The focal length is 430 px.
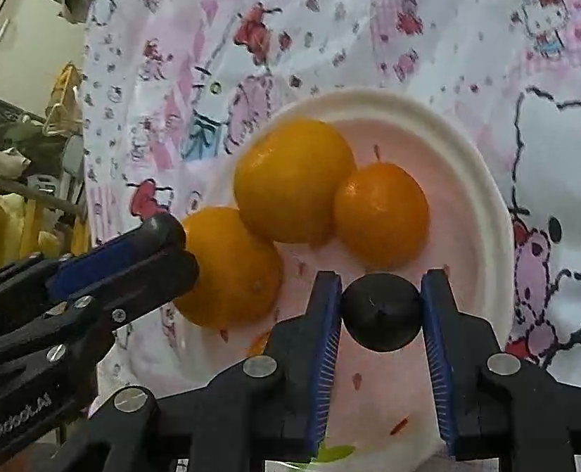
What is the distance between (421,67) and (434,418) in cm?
16.5

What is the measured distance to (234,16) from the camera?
33.2 cm

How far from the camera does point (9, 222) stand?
1.580 m

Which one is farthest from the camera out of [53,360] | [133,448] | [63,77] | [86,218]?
[63,77]

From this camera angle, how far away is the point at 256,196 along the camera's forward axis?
0.675 ft

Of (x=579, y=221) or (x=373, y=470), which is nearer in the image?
(x=579, y=221)

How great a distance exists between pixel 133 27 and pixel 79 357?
0.410 m

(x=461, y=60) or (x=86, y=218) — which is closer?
(x=461, y=60)

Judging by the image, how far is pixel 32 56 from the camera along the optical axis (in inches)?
78.39

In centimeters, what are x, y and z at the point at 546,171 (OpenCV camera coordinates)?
(9.4, -2.2, 13.9)

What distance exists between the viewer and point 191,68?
0.348 m

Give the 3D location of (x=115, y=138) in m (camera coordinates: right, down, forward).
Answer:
(-0.197, -0.100, 0.445)

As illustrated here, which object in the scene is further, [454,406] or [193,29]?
[193,29]

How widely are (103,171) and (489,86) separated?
0.411 m

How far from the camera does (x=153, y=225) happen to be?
0.572 ft

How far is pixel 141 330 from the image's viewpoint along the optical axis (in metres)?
0.305

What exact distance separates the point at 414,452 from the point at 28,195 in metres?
1.533

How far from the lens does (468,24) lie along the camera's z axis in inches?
7.02

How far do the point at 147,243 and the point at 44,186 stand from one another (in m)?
2.181

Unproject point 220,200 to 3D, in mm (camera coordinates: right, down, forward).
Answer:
(-43, -21, 263)

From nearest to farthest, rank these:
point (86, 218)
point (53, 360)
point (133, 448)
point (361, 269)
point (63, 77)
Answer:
1. point (133, 448)
2. point (53, 360)
3. point (361, 269)
4. point (86, 218)
5. point (63, 77)

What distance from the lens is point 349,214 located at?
17.9cm

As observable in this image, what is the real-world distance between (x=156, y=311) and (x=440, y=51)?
0.823ft
